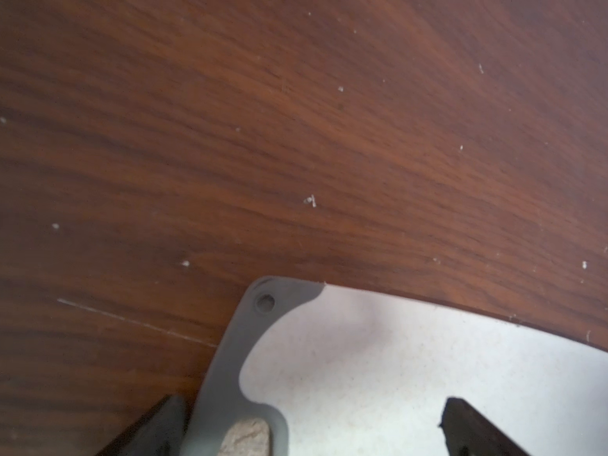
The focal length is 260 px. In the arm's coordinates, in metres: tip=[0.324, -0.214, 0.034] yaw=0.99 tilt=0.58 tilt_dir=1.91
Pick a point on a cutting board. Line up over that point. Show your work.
Cutting board: at (348, 365)
Spot straight below the gripper: (302, 382)
Offset right in the image ≈ 0.021 m
Offset up in the image ≈ 0.003 m
Image right, in the arm's axes = (cos(yaw), sin(yaw)) = (cos(0.99), sin(0.99)) = (0.549, 0.836)
Image up, in the arm's axes = (-sin(yaw), cos(yaw)) = (-0.836, 0.549)
Move = offset right · image right + offset up · image up = 0.021 · (0.549, 0.836) + 0.003 · (-0.836, 0.549) = (0.009, 0.019) m
New position = tip + move = (0.324, -0.214) + (0.009, 0.019) = (0.333, -0.195) m
Length of the move = √(0.009² + 0.019²) = 0.021 m
Lined up before the move (within 0.02 m)? 0.021 ≥ 0.02, so no
